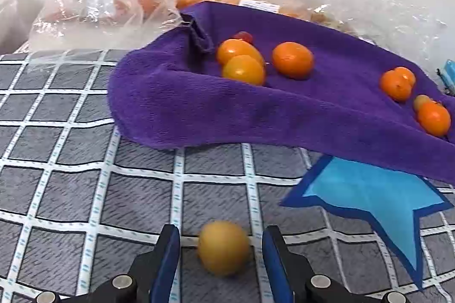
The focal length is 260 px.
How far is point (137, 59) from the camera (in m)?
0.151
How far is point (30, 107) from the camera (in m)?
0.167
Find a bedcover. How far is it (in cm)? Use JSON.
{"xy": [55, 194], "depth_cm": 12.7}
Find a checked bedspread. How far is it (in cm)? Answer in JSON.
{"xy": [12, 194], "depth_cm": 12.0}
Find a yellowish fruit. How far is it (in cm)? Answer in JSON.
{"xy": [224, 247], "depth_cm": 10.4}
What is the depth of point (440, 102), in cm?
23.5
